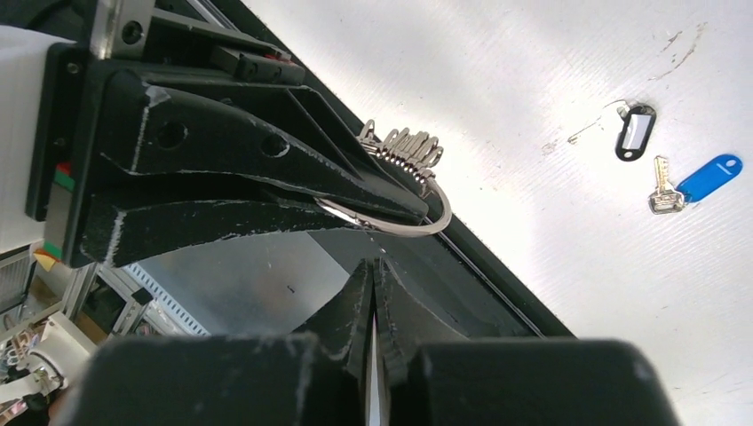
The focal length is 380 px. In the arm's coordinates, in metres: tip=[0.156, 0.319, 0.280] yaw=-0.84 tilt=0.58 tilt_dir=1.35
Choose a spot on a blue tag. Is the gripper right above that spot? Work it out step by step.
Blue tag: at (720, 170)
Where the gripper would land: (472, 132)
Offset right in the image ≈ 0.204 m
Offset up in the image ≈ -0.016 m
Image right, in the arm's axes = (cos(yaw), sin(yaw)) = (cos(-0.84), sin(-0.84)) = (0.667, -0.745)
Image up, in the arm's axes = (-sin(yaw), cos(yaw)) = (0.745, 0.667)
Move = offset right × image right + offset up × image up = 0.204 × (0.667, -0.745) + (-0.016) × (0.745, 0.667) = (0.124, -0.163) m
Goal = tip + move = (0.156, 0.319) + (0.124, -0.163) = (0.280, 0.156) m
Distance to move = √(0.124² + (-0.163)²) = 0.205 m
Lined up (within 0.02 m)? 0.205 ≥ 0.02, so no
